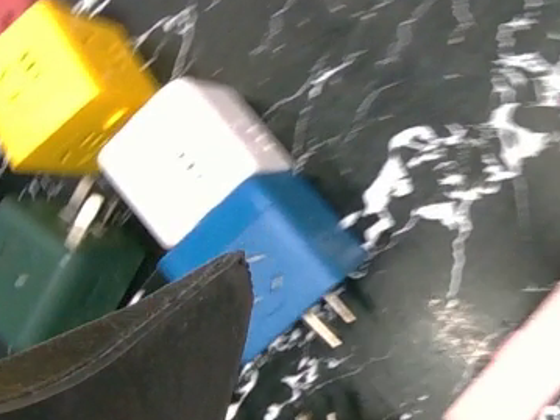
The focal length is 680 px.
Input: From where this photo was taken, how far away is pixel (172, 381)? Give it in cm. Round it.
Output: It's roughly 11 cm from the lens.
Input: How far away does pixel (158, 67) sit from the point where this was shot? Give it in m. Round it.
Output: Approximately 0.39 m.
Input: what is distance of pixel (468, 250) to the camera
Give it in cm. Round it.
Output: Looks like 32 cm.
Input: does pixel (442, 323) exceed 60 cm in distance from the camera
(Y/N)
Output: N
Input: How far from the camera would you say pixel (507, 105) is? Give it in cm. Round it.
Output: The camera is 31 cm from pixel (507, 105).
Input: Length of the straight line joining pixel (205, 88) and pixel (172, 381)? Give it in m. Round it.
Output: I get 0.24 m.
